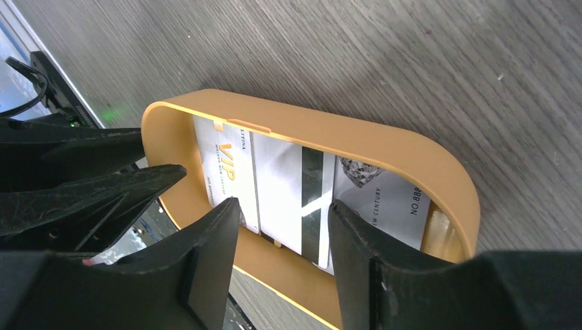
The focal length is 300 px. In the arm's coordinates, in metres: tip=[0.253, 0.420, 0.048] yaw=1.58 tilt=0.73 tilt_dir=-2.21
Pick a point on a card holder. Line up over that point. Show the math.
Card holder: at (382, 146)
Going straight down, the gripper lands at: (298, 191)
Error right in the image ~ 0.044 m
Error up in the image ~ 0.041 m
Image right, in the arm's axes = (cos(yaw), sin(yaw)) = (cos(1.58), sin(1.58)) = (-0.009, 1.000)
Image up, in the arm's axes = (-sin(yaw), cos(yaw)) = (-1.000, -0.009)
Move = error right * image right + error up * image up = 0.044 * (-0.009, 1.000) + 0.041 * (-1.000, -0.009) = (-0.041, 0.044) m
Goal = tip + move = (0.253, 0.420) + (-0.041, 0.044) = (0.212, 0.464) m
Distance to move = sqrt((-0.041)**2 + 0.044**2) = 0.060 m
Lined up before moving (within 0.02 m)? 0.060 >= 0.02, so no
